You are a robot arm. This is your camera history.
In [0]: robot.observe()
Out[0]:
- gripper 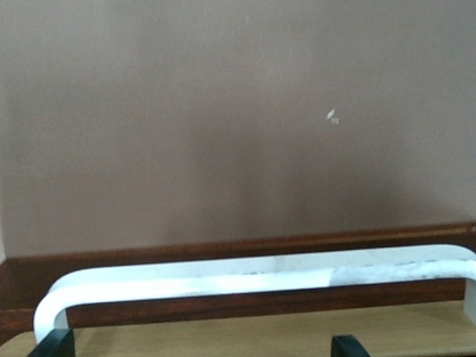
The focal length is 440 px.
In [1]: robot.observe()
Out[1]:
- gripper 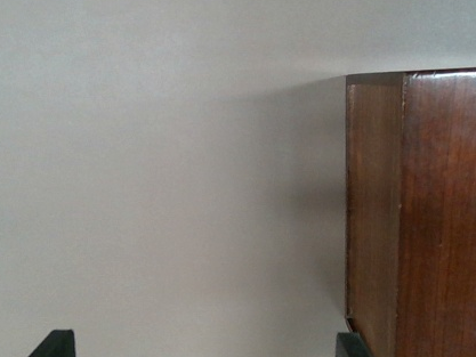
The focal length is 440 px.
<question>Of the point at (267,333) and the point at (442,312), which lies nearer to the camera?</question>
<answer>the point at (442,312)</answer>
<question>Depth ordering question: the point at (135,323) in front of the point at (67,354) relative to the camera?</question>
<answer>no</answer>
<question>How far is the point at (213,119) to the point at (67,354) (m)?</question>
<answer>Straight line: 0.460 metres.</answer>
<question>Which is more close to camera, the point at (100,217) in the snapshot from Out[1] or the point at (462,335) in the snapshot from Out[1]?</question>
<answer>The point at (462,335) in the snapshot from Out[1] is closer.</answer>
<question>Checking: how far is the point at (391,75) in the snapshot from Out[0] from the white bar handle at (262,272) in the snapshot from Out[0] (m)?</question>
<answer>roughly 0.190 metres</answer>
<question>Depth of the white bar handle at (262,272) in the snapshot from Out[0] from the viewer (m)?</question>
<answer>0.146 metres, roughly.</answer>
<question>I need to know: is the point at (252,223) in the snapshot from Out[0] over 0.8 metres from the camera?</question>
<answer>no</answer>
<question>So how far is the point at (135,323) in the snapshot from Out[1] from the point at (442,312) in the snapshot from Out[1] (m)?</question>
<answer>Just about 0.427 metres.</answer>
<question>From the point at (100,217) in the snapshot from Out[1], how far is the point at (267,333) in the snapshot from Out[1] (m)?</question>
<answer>About 0.296 metres apart.</answer>
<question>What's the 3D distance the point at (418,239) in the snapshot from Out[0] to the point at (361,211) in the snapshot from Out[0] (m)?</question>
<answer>About 0.042 metres.</answer>
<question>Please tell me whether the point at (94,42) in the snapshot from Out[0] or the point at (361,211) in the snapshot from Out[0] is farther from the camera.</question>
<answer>The point at (361,211) in the snapshot from Out[0] is further away.</answer>
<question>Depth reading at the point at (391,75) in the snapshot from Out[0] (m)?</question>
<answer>Somewhere near 0.284 metres.</answer>
